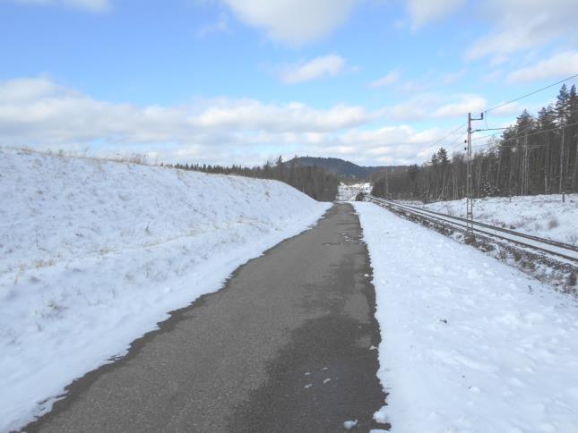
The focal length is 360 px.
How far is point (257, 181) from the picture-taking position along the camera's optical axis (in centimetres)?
3713

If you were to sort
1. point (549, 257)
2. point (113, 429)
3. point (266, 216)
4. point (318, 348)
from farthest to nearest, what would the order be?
point (266, 216) → point (549, 257) → point (318, 348) → point (113, 429)

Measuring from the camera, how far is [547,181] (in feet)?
181

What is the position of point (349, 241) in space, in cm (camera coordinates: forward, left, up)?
(1676, -281, -120)

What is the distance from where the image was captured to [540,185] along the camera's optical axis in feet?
197

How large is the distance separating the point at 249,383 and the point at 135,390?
130 centimetres

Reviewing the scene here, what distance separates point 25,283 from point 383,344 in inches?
252

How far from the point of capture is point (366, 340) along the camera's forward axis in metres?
5.61

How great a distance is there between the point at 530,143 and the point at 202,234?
65.7 metres

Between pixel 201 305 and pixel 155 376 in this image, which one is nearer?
pixel 155 376

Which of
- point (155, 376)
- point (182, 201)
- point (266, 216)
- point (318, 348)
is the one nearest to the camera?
point (155, 376)

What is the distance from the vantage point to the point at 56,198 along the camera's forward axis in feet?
43.3

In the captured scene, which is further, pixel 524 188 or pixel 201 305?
pixel 524 188

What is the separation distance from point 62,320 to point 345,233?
52.3 feet

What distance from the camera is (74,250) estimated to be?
35.6ft

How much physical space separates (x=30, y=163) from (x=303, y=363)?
47.9 feet

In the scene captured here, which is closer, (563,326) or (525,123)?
(563,326)

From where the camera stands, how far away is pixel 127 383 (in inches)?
169

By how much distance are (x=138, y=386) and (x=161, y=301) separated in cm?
350

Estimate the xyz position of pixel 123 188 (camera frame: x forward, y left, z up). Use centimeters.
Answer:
(1687, 779, 132)

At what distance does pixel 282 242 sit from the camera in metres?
16.4

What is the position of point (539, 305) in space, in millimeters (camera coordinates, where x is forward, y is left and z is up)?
(6920, -4826, -1722)

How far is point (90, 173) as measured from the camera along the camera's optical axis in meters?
16.4
